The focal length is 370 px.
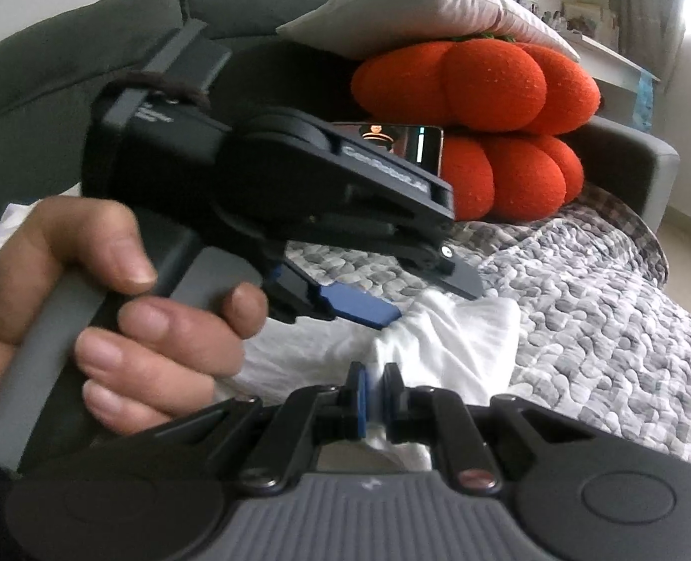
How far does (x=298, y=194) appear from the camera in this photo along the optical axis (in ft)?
0.425

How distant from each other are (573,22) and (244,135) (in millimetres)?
1766

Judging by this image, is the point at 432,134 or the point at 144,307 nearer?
the point at 144,307

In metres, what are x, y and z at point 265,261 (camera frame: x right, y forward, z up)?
(-0.034, 0.155, 0.008)

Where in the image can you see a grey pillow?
(416,4)

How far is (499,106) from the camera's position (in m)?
0.360

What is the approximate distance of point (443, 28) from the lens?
1.240ft

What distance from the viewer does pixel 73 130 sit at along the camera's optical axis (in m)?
0.459

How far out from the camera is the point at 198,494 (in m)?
0.050

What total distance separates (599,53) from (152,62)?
4.193ft

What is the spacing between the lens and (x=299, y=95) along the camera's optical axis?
61.6 cm

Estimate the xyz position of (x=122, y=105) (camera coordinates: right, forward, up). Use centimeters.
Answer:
(-7.5, 9.7, 5.8)

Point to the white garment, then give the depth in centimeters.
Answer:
(446,334), 17.2 centimeters

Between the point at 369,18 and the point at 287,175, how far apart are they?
432 mm

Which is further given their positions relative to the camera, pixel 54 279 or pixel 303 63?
pixel 303 63

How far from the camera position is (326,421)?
0.299 ft

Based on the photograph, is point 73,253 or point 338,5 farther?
point 338,5

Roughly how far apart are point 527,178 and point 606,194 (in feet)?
0.672

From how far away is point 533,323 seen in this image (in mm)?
262
